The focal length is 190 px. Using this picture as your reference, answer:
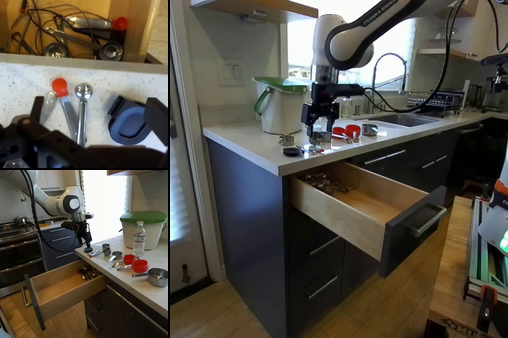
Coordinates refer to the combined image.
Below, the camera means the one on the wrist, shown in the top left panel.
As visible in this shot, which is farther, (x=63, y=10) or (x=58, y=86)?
(x=63, y=10)

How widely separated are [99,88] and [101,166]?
0.581ft

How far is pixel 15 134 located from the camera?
107 millimetres

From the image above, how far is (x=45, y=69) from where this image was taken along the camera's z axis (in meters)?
0.23

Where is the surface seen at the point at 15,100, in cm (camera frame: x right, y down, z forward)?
(-9.2, 2.2, 24.4)

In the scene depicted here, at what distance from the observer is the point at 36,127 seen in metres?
0.11

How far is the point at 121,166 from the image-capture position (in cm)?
8.6

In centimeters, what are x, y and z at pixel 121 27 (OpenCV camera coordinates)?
(7.0, -10.7, 36.7)

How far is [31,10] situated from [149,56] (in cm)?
22.9

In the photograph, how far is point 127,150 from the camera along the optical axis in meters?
0.10

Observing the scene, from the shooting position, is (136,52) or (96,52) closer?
(136,52)

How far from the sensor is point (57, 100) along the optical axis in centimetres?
24.8

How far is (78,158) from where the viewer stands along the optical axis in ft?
0.26

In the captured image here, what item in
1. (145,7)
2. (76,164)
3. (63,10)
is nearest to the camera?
(76,164)

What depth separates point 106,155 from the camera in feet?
0.30

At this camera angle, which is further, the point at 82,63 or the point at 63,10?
the point at 63,10

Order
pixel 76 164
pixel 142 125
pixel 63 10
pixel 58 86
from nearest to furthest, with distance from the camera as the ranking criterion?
pixel 76 164 → pixel 58 86 → pixel 142 125 → pixel 63 10

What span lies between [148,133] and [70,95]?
119 millimetres

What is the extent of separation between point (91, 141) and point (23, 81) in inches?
5.52

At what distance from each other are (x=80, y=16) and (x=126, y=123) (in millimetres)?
215

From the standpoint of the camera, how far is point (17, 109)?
0.823 ft

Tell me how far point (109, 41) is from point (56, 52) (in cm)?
10.5

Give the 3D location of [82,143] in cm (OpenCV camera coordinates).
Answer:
(-0.2, 8.1, 25.9)
